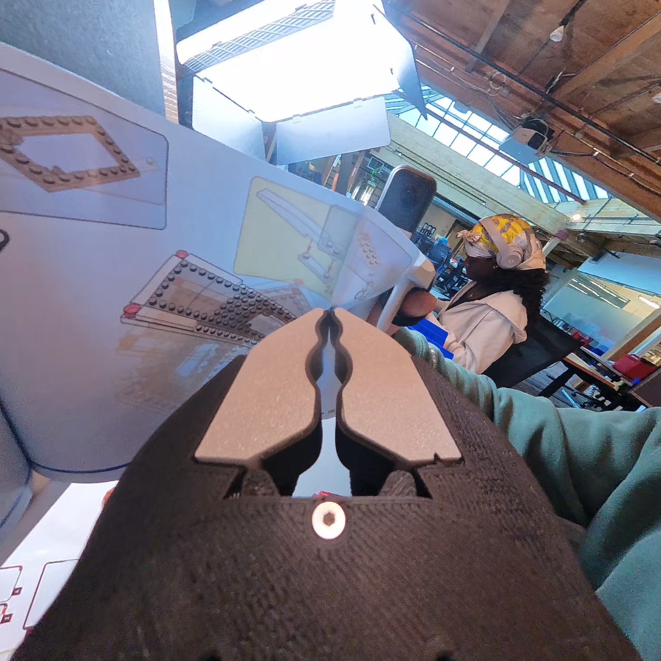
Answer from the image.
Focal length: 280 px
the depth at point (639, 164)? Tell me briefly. Looks like 402.1 centimetres.
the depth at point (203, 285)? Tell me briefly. Looks like 10.8 centimetres.
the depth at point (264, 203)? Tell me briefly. Looks like 10.5 centimetres.
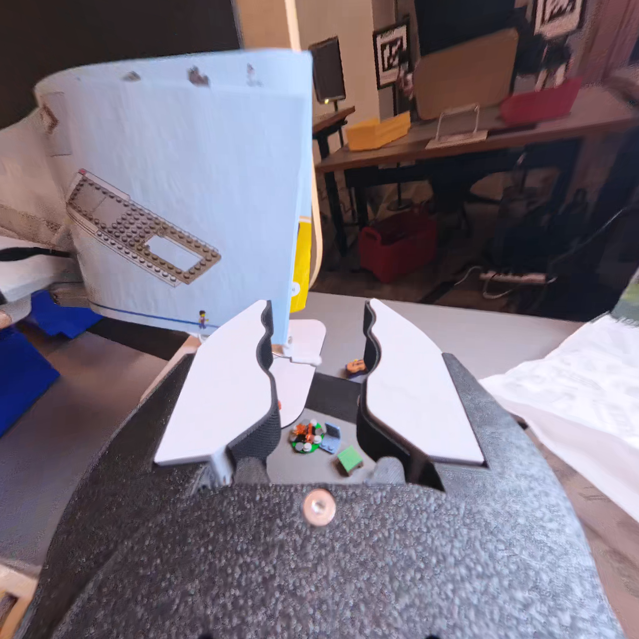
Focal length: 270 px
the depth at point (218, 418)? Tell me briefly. Looks like 7.0 centimetres.
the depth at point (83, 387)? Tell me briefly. Looks like 40.0 centimetres.
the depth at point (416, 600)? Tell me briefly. Looks like 3.9 centimetres.
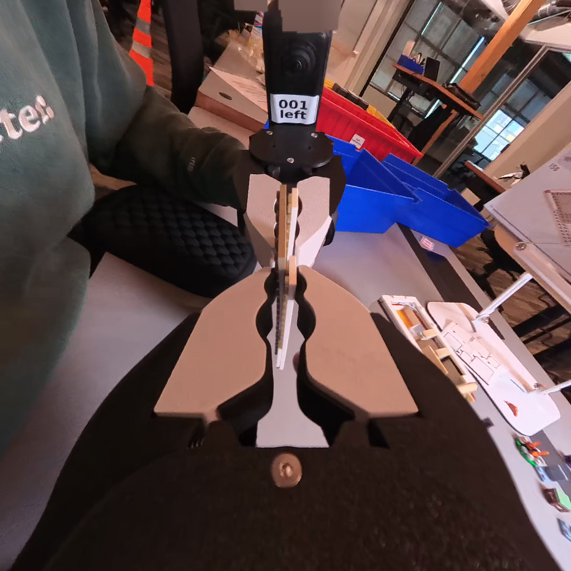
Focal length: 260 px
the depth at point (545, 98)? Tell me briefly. Looks like 452.1 centimetres.
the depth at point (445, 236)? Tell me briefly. Looks like 74.8 centimetres.
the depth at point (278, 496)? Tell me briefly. Looks like 4.6 centimetres.
